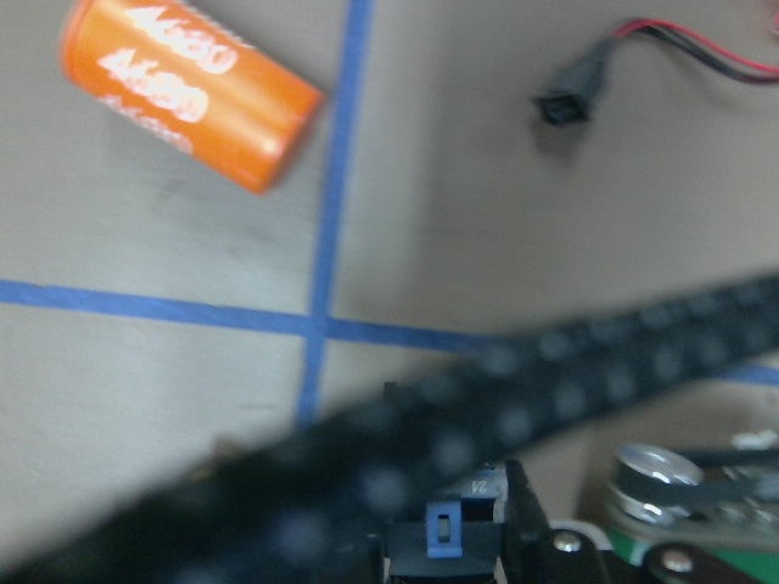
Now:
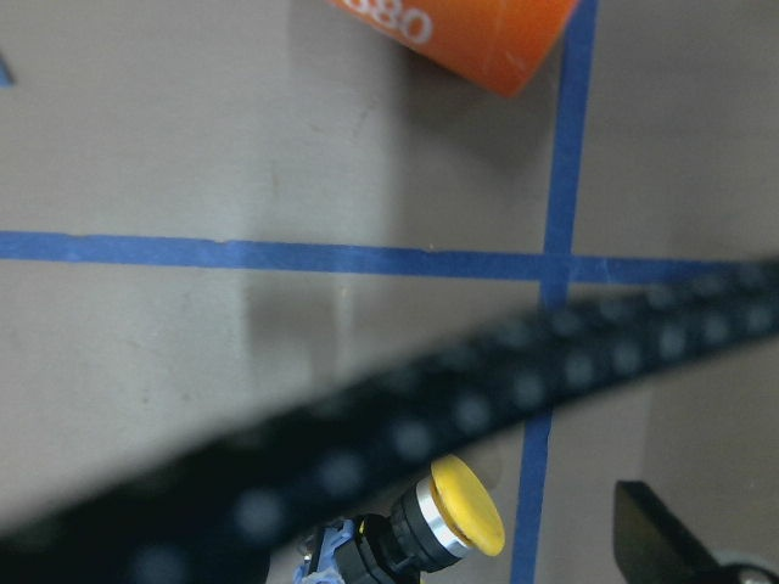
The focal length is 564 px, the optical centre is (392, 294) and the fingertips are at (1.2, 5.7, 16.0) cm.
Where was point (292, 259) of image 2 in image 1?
[100, 304]
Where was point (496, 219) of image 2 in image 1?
[269, 285]
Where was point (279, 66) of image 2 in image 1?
[94, 153]
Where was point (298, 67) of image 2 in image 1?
[110, 156]
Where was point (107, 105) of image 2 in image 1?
out of view
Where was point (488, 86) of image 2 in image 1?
[245, 188]
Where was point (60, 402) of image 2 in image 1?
out of view
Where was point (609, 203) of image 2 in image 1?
[361, 279]
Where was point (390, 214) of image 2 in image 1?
[181, 275]
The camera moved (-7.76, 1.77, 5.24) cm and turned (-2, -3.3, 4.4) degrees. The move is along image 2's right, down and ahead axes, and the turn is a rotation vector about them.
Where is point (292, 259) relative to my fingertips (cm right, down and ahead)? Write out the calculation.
Match in image 1: (100, 304)
Lens distortion: small
With the camera's turn undone = (100, 304) rotated by (2, 3.3, -4.4) degrees = (141, 305)
Disparity in x = 141 - 292 = -151 px
Pixels from centre = 141 - 392 = -251 px
Depth = (focal length * move right - pixels from centre * move ahead) / disparity = (564 * (-7.76) - (-251) * 5.24) / (-151) = (-4376.64 - (-1315.24)) / (-151) = -3061.4 / (-151) = 20.3 cm
Right of the camera = (x - centre x) * depth / focal length = (292 - 392) * 20.3 / 564 = -3.6 cm
Down from the camera = (y - centre y) * depth / focal length = (259 - 294) * 20.3 / 564 = -1.3 cm
Offset = (right, down, depth) - fingertips = (-3.6, -1.3, 20.3) - (1.2, 5.7, 16.0) = (-4.8, -7.0, 4.3) cm
Is that point where the fingertips would close? no
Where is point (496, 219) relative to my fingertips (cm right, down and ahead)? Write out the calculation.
Match in image 1: (269, 285)
Lens distortion: small
With the camera's turn undone = (269, 285) rotated by (2, 3.3, -4.4) degrees = (301, 274)
Disparity in x = 301 - 496 = -195 px
Pixels from centre = 301 - 392 = -91 px
Depth = (focal length * move right - pixels from centre * move ahead) / disparity = (564 * (-7.76) - (-91) * 5.24) / (-195) = (-4376.64 - (-476.84)) / (-195) = -3899.8 / (-195) = 20.0 cm
Right of the camera = (x - centre x) * depth / focal length = (496 - 392) * 20.0 / 564 = 3.7 cm
Down from the camera = (y - centre y) * depth / focal length = (219 - 294) * 20.0 / 564 = -2.7 cm
Offset = (right, down, depth) - fingertips = (3.7, -2.7, 20.0) - (1.2, 5.7, 16.0) = (2.5, -8.4, 4.0) cm
Is that point where the fingertips would close? no
